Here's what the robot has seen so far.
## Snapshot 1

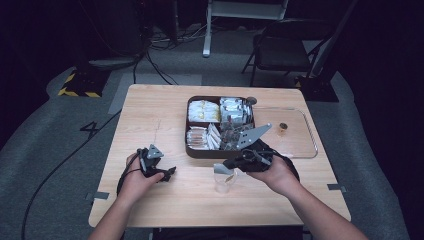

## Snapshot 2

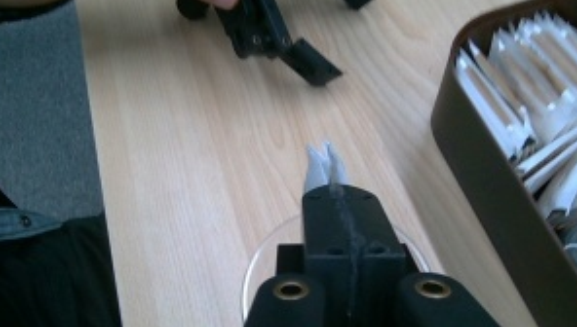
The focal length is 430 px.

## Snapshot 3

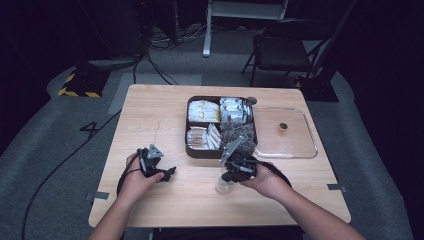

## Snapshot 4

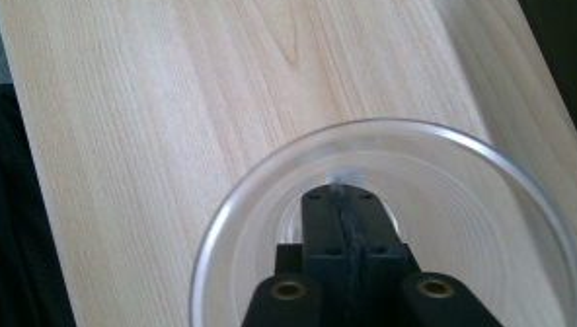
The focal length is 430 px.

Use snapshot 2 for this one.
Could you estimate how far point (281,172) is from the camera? I'd estimate 282 mm.
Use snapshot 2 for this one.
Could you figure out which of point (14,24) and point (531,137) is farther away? It would be point (14,24).
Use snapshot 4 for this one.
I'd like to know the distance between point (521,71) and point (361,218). They're about 122 mm apart.
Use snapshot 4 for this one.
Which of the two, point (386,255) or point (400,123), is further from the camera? point (400,123)
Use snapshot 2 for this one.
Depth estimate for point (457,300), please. I'd say 67 mm.
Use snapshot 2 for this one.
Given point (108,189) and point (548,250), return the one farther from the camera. Point (108,189) is farther.
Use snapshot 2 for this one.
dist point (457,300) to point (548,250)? It's about 153 mm.
